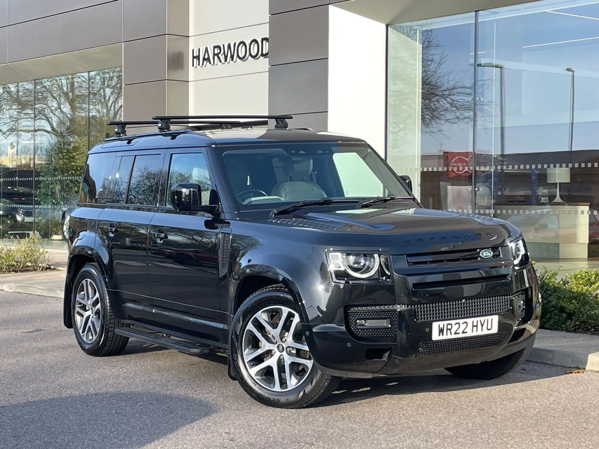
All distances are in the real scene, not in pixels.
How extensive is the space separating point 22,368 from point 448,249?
4.23 metres

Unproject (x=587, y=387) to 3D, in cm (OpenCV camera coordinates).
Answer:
(224, 127, 653)

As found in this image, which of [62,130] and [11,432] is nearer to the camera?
[11,432]

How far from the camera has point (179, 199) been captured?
661 centimetres

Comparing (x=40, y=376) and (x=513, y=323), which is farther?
(x=40, y=376)

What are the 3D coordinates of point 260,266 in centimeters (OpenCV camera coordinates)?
(-28, 30, 602)

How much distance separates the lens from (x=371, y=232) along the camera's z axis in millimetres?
5643

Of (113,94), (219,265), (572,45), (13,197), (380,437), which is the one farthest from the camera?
(13,197)

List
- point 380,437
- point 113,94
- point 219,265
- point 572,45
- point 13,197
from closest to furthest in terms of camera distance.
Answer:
1. point 380,437
2. point 219,265
3. point 572,45
4. point 113,94
5. point 13,197

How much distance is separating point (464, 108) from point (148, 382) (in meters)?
8.74

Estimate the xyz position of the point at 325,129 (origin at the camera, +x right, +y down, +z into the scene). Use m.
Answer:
(0.44, -1.62, 14.34)

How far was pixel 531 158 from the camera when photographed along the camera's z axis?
13.2 meters

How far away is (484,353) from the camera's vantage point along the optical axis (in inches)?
230

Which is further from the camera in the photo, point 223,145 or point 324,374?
point 223,145

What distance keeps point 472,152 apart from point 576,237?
2.24m

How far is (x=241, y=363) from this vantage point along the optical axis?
611 cm

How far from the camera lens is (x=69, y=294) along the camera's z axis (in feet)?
28.7

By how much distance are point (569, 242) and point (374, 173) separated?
6.49 meters

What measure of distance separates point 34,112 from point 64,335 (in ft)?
49.5

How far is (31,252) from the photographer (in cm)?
1717

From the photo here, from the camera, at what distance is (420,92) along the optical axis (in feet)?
48.5

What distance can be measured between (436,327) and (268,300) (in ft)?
3.90

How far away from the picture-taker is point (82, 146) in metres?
21.8
